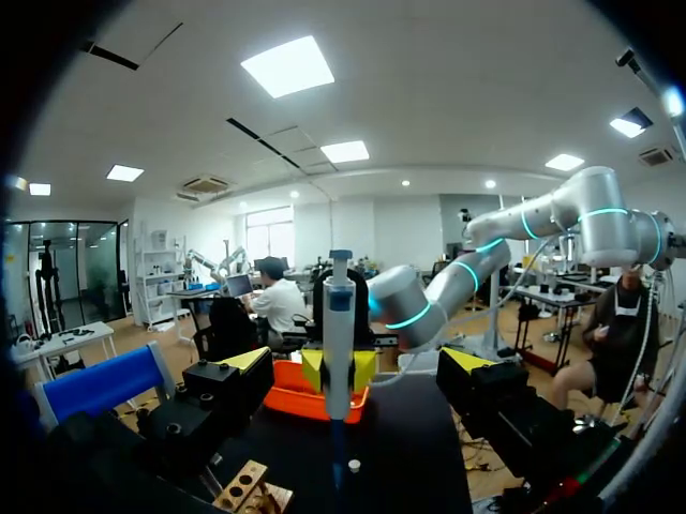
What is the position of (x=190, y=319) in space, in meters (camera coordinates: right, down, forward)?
(-3.354, 1.066, 3.702)

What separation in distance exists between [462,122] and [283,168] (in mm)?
2776

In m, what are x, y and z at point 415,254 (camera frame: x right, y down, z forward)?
(1.423, -0.310, 5.139)

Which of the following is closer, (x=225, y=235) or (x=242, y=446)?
(x=242, y=446)

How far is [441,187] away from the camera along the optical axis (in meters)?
4.45

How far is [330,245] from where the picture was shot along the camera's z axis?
5230mm

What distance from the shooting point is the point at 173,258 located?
3730 millimetres

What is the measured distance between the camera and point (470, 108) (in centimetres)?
169.9

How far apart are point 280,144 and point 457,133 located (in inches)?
88.67

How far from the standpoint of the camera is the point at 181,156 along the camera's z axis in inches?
83.33

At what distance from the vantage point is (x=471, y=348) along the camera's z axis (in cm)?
207.9

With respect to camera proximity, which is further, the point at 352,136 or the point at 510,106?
the point at 352,136

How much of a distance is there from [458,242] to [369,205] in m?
2.30

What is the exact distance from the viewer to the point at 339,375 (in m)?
0.15

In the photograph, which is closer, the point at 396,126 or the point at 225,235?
the point at 396,126

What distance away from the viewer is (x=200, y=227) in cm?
463.3

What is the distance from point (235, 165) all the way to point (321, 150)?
53.18 inches
